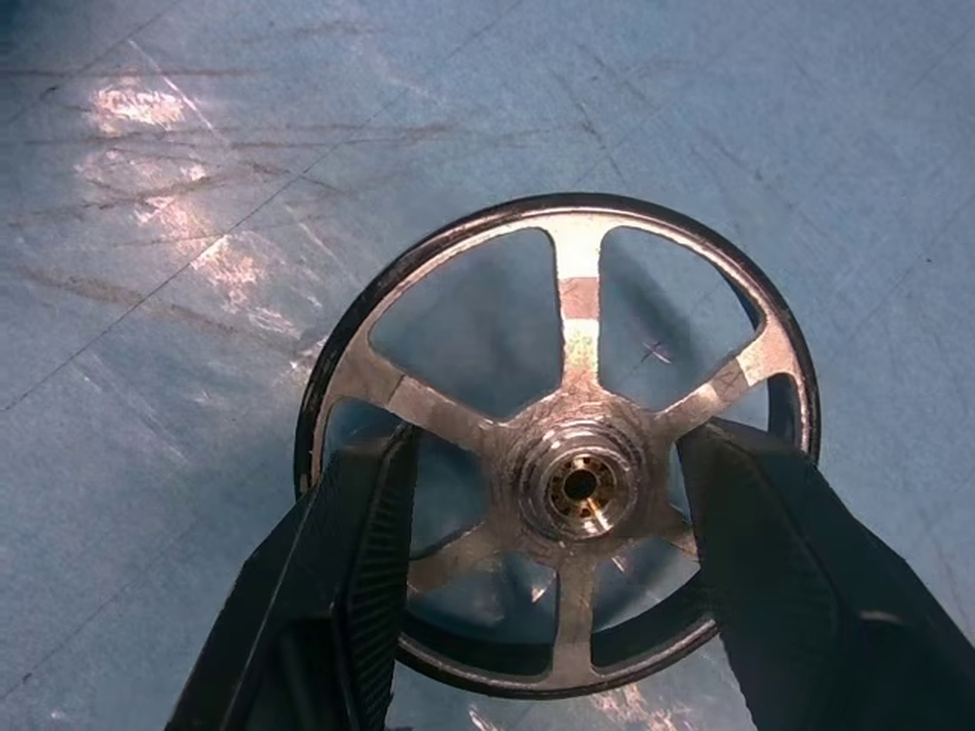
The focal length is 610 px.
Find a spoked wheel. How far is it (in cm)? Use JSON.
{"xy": [573, 468], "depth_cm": 9.2}
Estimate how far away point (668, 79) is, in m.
0.138
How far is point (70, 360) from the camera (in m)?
0.108
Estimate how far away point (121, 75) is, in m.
0.113
